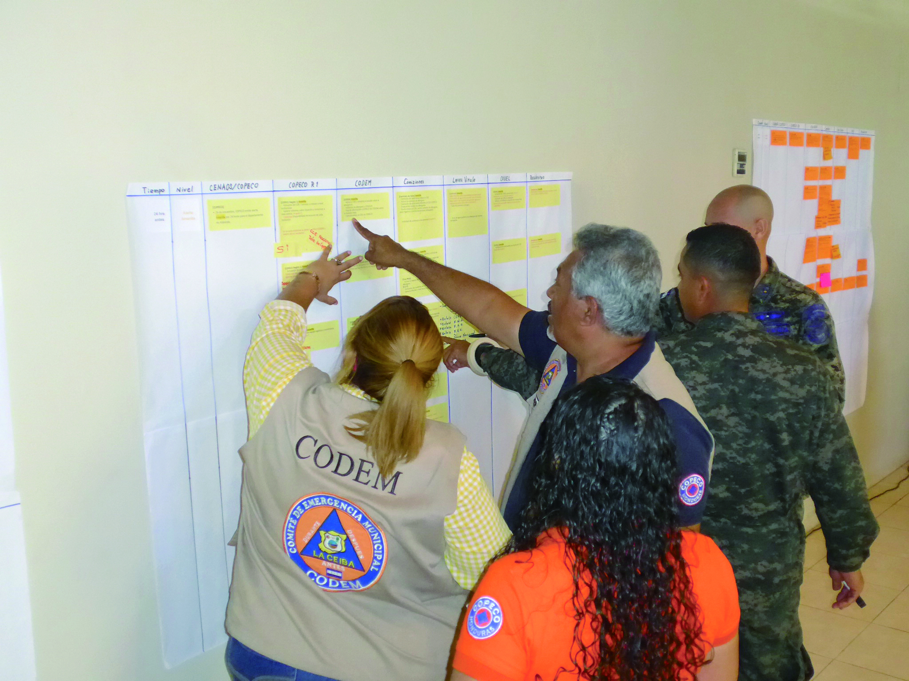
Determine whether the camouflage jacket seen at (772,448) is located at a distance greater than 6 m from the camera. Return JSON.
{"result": false}
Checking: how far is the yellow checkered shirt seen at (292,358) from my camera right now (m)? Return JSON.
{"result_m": 2.16}
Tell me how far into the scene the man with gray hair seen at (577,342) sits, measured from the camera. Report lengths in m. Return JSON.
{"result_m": 2.42}
